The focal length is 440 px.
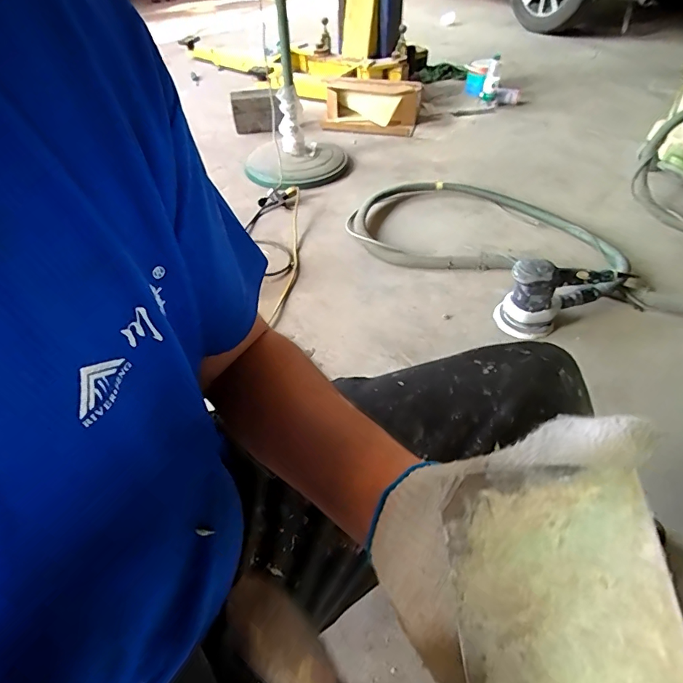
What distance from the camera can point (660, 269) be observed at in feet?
4.49

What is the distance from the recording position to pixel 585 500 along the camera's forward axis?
16.2 cm

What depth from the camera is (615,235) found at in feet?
4.68

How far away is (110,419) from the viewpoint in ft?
0.68

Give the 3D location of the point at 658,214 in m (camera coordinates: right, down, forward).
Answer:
(1.016, -0.406, 1.412)

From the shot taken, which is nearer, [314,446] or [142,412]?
[142,412]

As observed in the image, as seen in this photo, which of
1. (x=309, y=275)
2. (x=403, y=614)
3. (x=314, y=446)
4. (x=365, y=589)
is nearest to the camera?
(x=403, y=614)

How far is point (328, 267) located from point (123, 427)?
1183 millimetres

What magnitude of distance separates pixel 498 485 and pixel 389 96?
7.199 feet

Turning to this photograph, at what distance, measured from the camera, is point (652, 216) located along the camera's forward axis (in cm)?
141.5

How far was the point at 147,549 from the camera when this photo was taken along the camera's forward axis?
25.3 cm

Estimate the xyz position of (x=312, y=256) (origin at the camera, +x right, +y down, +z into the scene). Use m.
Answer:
(-0.095, -0.276, 1.424)

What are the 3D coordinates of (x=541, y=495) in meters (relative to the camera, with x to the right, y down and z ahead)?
(0.077, 0.059, 0.169)

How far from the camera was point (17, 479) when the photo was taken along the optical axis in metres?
0.18

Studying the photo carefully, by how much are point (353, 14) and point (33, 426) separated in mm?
2475

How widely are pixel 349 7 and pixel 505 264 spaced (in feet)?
5.40

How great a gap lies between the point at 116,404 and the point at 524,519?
18.7 centimetres

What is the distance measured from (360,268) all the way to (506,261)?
429 mm

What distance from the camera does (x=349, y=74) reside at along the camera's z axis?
2.16m

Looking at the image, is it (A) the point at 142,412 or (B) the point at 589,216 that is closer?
(A) the point at 142,412

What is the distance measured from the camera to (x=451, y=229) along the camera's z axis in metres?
1.44

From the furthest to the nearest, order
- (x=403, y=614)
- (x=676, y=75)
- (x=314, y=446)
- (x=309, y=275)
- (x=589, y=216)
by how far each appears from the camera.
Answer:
(x=676, y=75) > (x=589, y=216) > (x=309, y=275) > (x=314, y=446) > (x=403, y=614)

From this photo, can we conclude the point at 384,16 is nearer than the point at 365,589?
No
